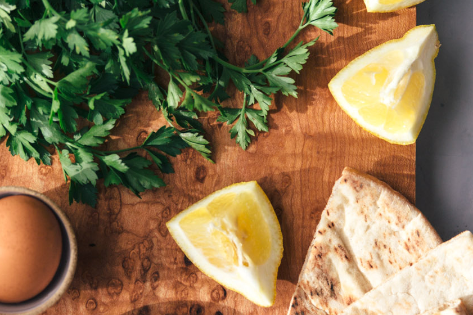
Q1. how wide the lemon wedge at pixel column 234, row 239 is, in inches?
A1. approximately 2.0 in

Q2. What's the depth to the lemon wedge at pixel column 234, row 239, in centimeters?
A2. approximately 53.5 cm

